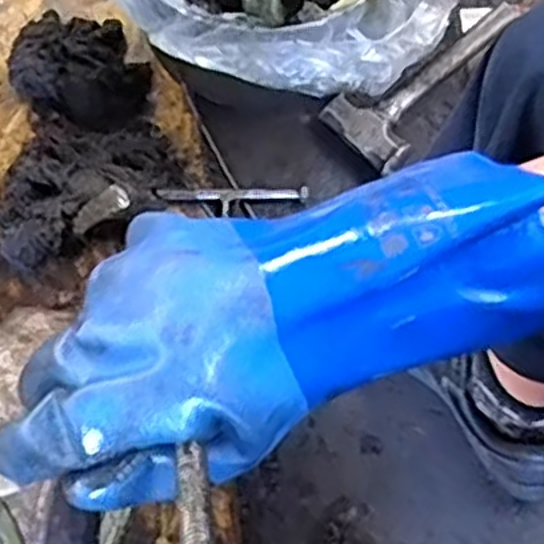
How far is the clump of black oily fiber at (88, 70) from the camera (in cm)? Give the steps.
Opposite edges: (7, 72), (152, 72)
Physical size: about 15.8 cm
Size in pixels = 152 - 7 = 145 px
Focal length: about 840 px
Depth = focal length * physical size / size in pixels = 840 * 15.8 / 145 = 91.5 cm
